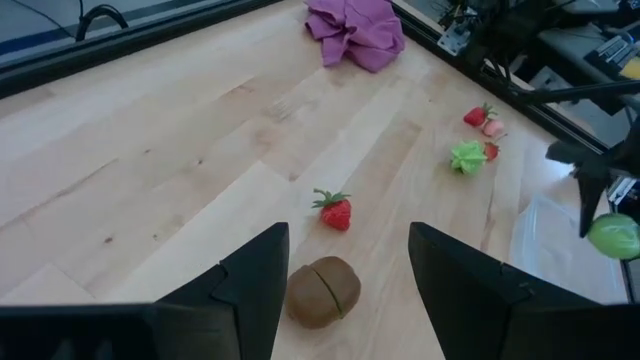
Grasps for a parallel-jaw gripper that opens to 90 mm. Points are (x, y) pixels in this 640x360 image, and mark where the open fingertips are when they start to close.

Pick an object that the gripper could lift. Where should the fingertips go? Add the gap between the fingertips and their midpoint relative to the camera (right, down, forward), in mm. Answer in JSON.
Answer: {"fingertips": [[309, 187], [361, 234]], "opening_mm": 76, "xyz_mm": [14, 30, 353]}

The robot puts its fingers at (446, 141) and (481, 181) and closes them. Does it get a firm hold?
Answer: Yes

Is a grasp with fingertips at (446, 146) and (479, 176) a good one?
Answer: Yes

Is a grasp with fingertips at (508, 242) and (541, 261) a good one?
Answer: Yes

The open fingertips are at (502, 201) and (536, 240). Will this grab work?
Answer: Yes

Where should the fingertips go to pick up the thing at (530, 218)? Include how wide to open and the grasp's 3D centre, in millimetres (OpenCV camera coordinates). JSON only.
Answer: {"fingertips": [[500, 228], [552, 255]], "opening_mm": 81, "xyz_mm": [264, 76, 416]}

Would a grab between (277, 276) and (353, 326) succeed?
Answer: Yes

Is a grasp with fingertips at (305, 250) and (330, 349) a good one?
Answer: Yes

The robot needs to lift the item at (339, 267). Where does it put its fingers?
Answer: [[298, 259], [337, 337]]

